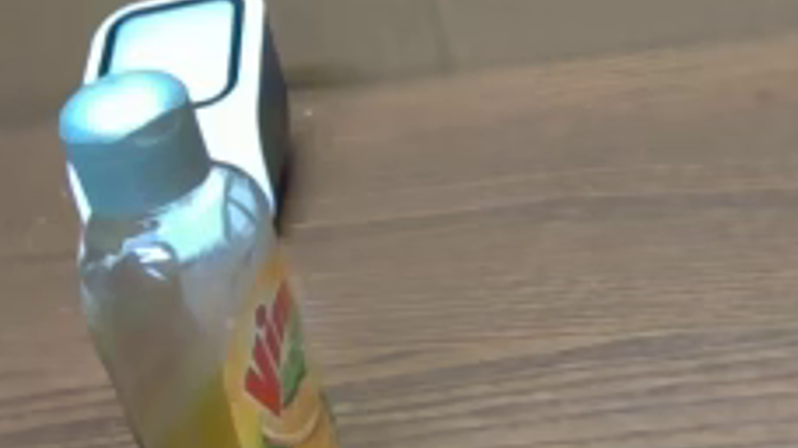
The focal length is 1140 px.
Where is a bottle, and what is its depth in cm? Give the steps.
Position in the image: (187, 292)
Edge pixels: (120, 398), (302, 335)
Apparent size = sqrt((302 - 120)^2 + (398 - 335)^2) = 193 px
Real size ≈ 4.6 cm
Depth = focal length * real size / apparent size = 1140 * 4.6 / 193 = 27.2 cm
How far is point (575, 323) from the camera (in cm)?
42.1
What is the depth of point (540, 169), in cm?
53.3
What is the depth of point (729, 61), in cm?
59.2
